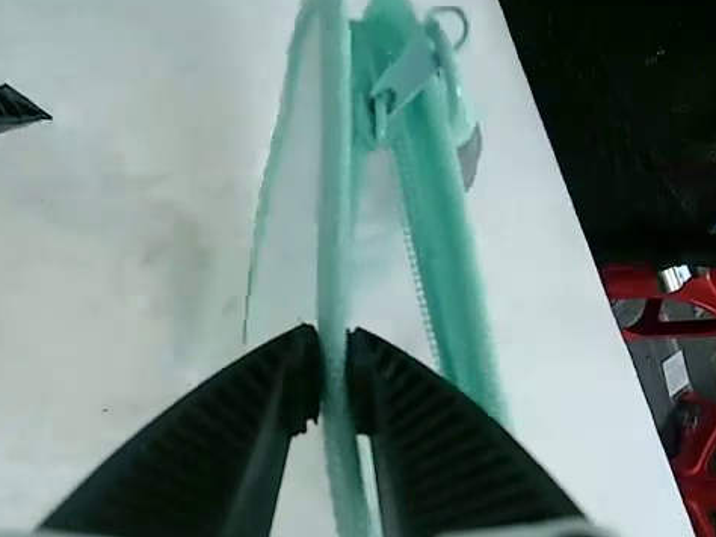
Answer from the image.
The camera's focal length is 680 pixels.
depth reading for the spot at (537, 497) ... 90 mm
direct distance the spot at (537, 497)–the spot at (186, 314) ... 276 mm
viewer distance to the spot at (186, 314) ... 343 mm
